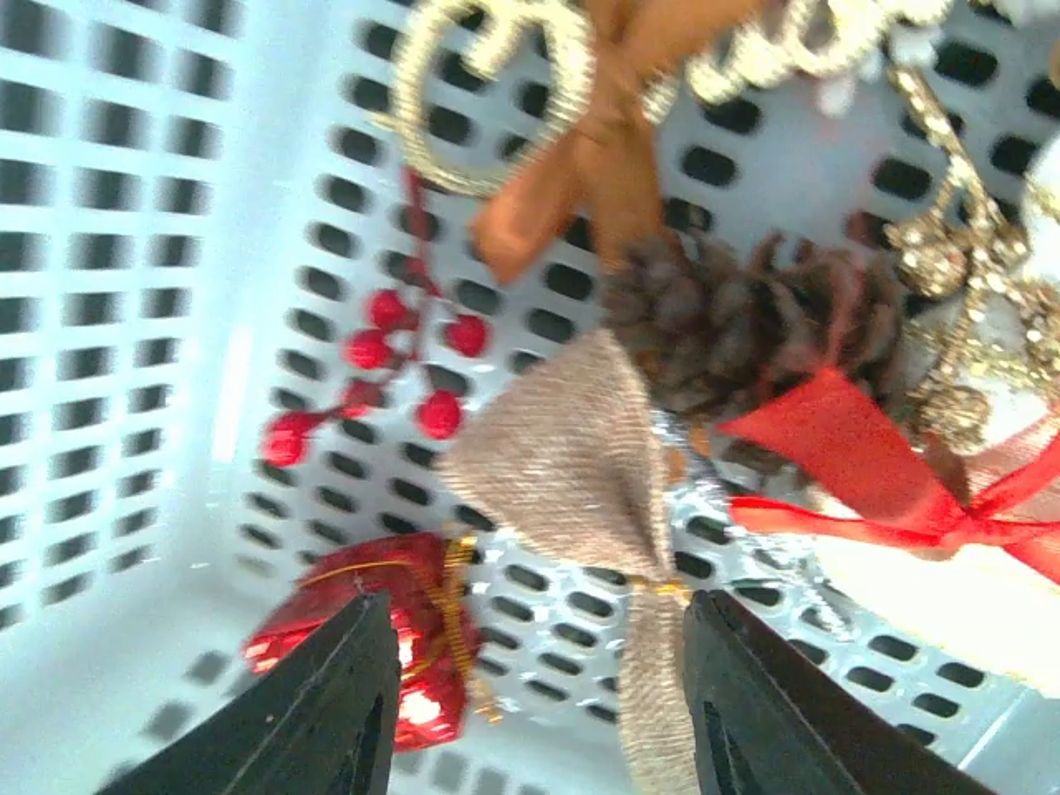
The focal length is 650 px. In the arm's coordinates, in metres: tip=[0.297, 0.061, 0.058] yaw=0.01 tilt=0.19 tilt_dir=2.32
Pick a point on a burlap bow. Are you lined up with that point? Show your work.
Burlap bow: pixel (580, 454)
Where the gripper would land: (561, 528)
Error right in the image: about 0.003 m
Error up in the image: about 0.014 m
Image right, in the arm's axes = (cos(yaw), sin(yaw)) = (cos(0.01), sin(0.01)) = (1.000, 0.010)
Image up, in the arm's axes = (-sin(yaw), cos(yaw)) = (-0.010, 1.000)
Move = error right * image right + error up * image up = 0.003 * (1.000, 0.010) + 0.014 * (-0.010, 1.000) = (0.003, 0.014) m
New position = tip + move = (0.297, 0.061) + (0.003, 0.014) = (0.300, 0.075) m
Length of the move = sqrt(0.003^2 + 0.014^2) = 0.014 m
Lined up (within 0.02 m)? 0.014 < 0.02, so yes
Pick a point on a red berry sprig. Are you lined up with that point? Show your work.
Red berry sprig: pixel (368, 350)
Where the gripper would land: (561, 528)
Error right in the image: about -0.039 m
Error up in the image: about 0.032 m
Image right, in the arm's axes = (cos(yaw), sin(yaw)) = (cos(0.01), sin(0.01)) = (1.000, 0.010)
Image up, in the arm's axes = (-sin(yaw), cos(yaw)) = (-0.010, 1.000)
Move = error right * image right + error up * image up = -0.039 * (1.000, 0.010) + 0.032 * (-0.010, 1.000) = (-0.039, 0.032) m
New position = tip + move = (0.297, 0.061) + (-0.039, 0.032) = (0.258, 0.093) m
Length of the move = sqrt((-0.039)^2 + 0.032^2) = 0.050 m
Lined up (within 0.02 m)? 0.050 >= 0.02, so no
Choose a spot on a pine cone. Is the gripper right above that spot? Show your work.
Pine cone: pixel (754, 325)
Where the gripper would land: (561, 528)
Error right in the image: about 0.029 m
Error up in the image: about 0.042 m
Image right, in the arm's axes = (cos(yaw), sin(yaw)) = (cos(0.01), sin(0.01)) = (1.000, 0.010)
Image up, in the arm's axes = (-sin(yaw), cos(yaw)) = (-0.010, 1.000)
Move = error right * image right + error up * image up = 0.029 * (1.000, 0.010) + 0.042 * (-0.010, 1.000) = (0.029, 0.042) m
New position = tip + move = (0.297, 0.061) + (0.029, 0.042) = (0.326, 0.103) m
Length of the move = sqrt(0.029^2 + 0.042^2) = 0.051 m
Lined up (within 0.02 m)? 0.051 >= 0.02, so no
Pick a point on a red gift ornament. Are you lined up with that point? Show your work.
Red gift ornament: pixel (426, 636)
Where the gripper would land: (561, 528)
Error right in the image: about -0.028 m
Error up in the image: about -0.029 m
Image right, in the arm's axes = (cos(yaw), sin(yaw)) = (cos(0.01), sin(0.01)) = (1.000, 0.010)
Image up, in the arm's axes = (-sin(yaw), cos(yaw)) = (-0.010, 1.000)
Move = error right * image right + error up * image up = -0.028 * (1.000, 0.010) + (-0.029) * (-0.010, 1.000) = (-0.028, -0.029) m
New position = tip + move = (0.297, 0.061) + (-0.028, -0.029) = (0.269, 0.032) m
Length of the move = sqrt((-0.028)^2 + (-0.029)^2) = 0.040 m
Lined up (within 0.02 m)? 0.040 >= 0.02, so no
